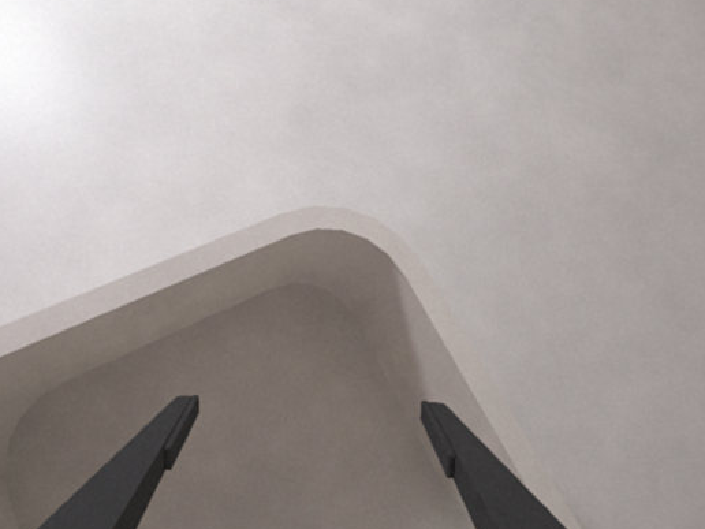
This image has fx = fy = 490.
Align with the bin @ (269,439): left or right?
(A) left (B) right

(A)

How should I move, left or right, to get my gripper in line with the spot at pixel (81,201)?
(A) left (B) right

(A)

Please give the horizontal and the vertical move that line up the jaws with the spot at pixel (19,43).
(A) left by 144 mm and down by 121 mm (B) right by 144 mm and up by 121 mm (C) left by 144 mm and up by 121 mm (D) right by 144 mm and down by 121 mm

(C)

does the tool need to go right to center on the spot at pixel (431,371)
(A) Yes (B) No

(A)

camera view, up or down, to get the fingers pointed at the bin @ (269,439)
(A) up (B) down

(B)

